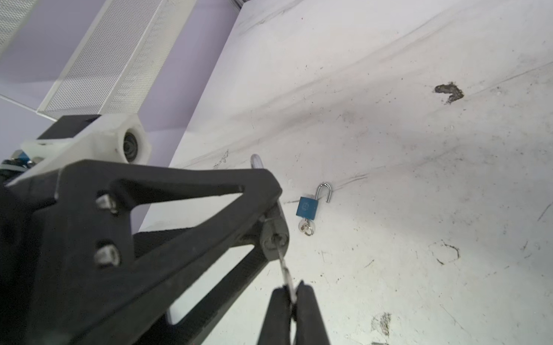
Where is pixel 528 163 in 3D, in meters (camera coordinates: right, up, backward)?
(0.230, 0.008, -0.216)

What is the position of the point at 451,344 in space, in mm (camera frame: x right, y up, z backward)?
(148, -135, -211)

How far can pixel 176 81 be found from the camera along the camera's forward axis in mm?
611

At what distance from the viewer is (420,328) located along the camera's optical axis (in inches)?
8.95

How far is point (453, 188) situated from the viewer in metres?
0.245

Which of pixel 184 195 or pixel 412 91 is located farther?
pixel 412 91

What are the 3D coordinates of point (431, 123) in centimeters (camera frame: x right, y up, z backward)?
(17.9, 5.4, -27.7)

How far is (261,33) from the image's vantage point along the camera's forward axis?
55.7 centimetres

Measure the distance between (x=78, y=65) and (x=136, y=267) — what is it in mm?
534

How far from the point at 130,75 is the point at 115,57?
0.425 ft

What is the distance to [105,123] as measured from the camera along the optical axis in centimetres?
15.2

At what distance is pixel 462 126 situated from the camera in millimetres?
256

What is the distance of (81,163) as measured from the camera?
0.099m

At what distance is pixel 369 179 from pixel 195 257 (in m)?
0.257

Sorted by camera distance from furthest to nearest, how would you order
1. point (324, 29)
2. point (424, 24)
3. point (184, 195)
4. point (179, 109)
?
point (179, 109) → point (324, 29) → point (424, 24) → point (184, 195)

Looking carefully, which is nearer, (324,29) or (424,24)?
(424,24)

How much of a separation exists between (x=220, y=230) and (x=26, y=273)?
5.0cm

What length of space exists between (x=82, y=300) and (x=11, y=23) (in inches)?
18.33

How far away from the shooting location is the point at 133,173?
103 mm

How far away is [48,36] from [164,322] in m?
0.541

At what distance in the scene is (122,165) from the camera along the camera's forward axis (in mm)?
104

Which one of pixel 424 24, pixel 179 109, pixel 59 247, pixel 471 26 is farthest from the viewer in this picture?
pixel 179 109
